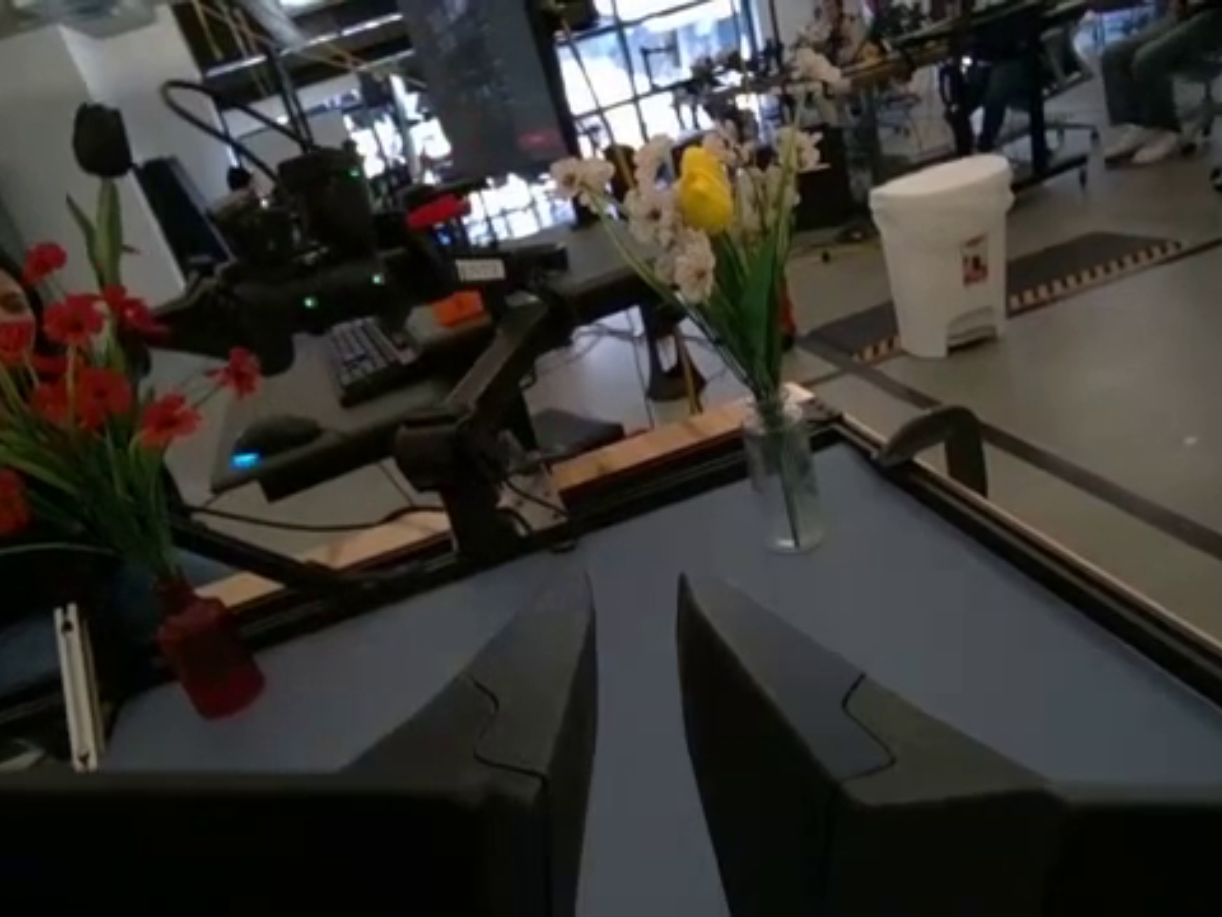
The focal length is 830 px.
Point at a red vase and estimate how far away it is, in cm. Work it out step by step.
Position in the image: (212, 655)
Opposite edges: (170, 584), (237, 712)
Apparent size = √((237 - 170)² + (712 - 584)²) = 144 px
Physical size ≈ 12.5 cm
Depth = focal length · physical size / apparent size = 830 · 12.5 / 144 = 72.0 cm
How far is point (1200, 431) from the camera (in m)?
2.189
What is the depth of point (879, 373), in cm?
308.1
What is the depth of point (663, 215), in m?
0.517
